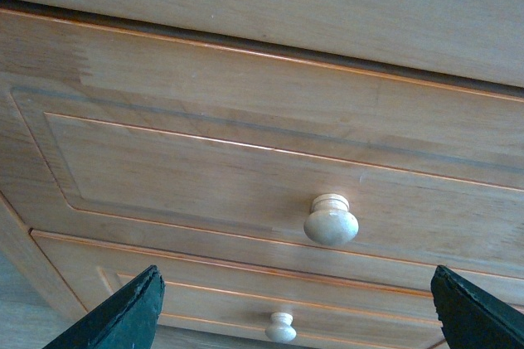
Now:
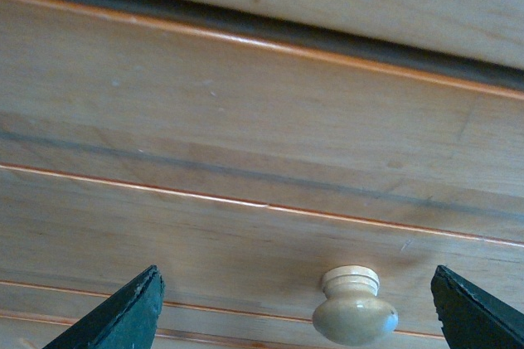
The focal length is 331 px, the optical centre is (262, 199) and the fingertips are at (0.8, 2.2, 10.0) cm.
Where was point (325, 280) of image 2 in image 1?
[313, 205]
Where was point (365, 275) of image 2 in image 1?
[338, 199]
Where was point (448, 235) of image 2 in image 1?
[387, 169]
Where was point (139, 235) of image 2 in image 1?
[195, 171]
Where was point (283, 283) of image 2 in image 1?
[286, 210]
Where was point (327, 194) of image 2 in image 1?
[309, 140]
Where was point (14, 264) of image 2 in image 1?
[110, 197]
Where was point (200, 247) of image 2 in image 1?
[232, 180]
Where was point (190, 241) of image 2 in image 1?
[226, 175]
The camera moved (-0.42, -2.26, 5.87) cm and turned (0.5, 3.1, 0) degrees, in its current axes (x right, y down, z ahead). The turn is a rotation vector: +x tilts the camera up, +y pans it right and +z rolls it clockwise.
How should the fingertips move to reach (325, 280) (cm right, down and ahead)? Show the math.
Match in image 1: (313, 205)
Lens distortion: small
Without the rotation = (313, 205) rotated by (-0.5, -3.1, 0) degrees = (295, 208)
Parallax in y = 208 - 280 = -72 px
Pixels from centre = 208 - 199 = 9 px
Depth = (focal length * move down - pixels from centre * move ahead) / parallax = (331 * (-2.26) - 9 * 5.87) / (-72) = (-748.06 - 52.83) / (-72) = -800.89 / (-72) = 11.1 cm
Right of the camera = (x - centre x) * depth / focal length = (325 - 262) * 11.1 / 331 = 2.1 cm
Down from the camera = (y - centre y) * depth / focal length = (280 - 199) * 11.1 / 331 = 2.7 cm
From the fingertips = (right, down, depth) - fingertips = (2.1, 2.7, 11.1) - (0.8, 2.2, 10.0) = (1.3, 0.5, 1.1) cm
Between the fingers? maybe
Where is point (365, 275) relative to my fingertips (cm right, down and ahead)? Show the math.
Match in image 1: (338, 199)
Lens distortion: small
Without the rotation = (338, 199) rotated by (-0.5, -3.1, 0) degrees = (319, 202)
Parallax in y = 202 - 275 = -73 px
Pixels from centre = 202 - 199 = 3 px
Depth = (focal length * move down - pixels from centre * move ahead) / parallax = (331 * (-2.26) - 3 * 5.87) / (-73) = (-748.06 - 17.61) / (-73) = -765.67 / (-73) = 10.5 cm
Right of the camera = (x - centre x) * depth / focal length = (365 - 262) * 10.5 / 331 = 3.3 cm
Down from the camera = (y - centre y) * depth / focal length = (275 - 199) * 10.5 / 331 = 2.4 cm
From the fingertips = (right, down, depth) - fingertips = (3.3, 2.4, 10.5) - (0.8, 2.2, 10.0) = (2.5, 0.2, 0.5) cm
Between the fingers? maybe
